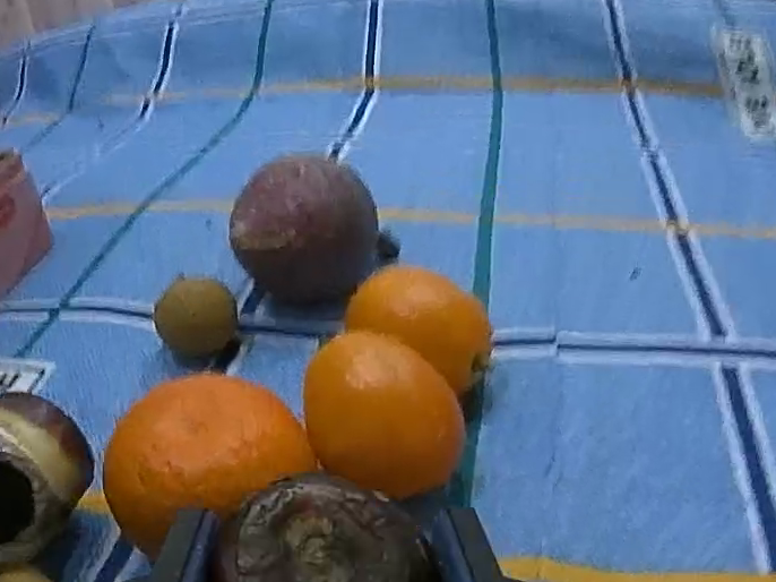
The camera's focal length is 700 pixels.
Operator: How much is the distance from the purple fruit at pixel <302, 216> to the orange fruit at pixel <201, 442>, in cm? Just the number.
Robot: 9.2
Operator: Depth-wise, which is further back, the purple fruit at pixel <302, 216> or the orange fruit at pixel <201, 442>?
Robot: purple fruit
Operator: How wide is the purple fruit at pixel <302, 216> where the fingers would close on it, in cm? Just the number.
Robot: 4.7
